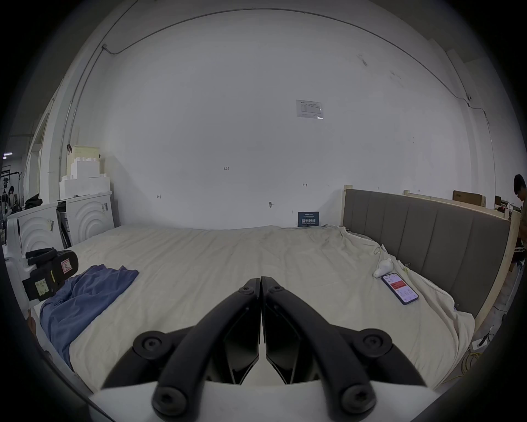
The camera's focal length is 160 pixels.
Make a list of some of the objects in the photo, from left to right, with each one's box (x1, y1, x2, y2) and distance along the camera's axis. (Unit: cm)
- dark blue sign: [298, 212, 319, 227], 121.9 cm
- white plastic object: [373, 258, 394, 278], 46.0 cm

